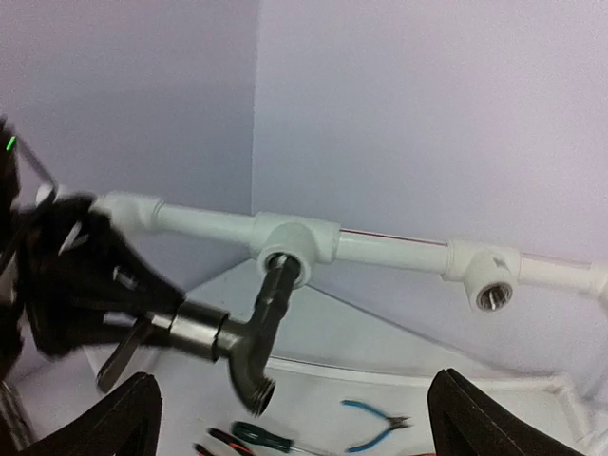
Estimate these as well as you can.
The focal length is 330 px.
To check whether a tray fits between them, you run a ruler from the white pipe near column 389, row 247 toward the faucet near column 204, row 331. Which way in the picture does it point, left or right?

left

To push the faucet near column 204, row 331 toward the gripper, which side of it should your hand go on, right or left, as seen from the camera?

left

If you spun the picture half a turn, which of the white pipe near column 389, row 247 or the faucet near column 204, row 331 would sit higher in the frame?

the faucet

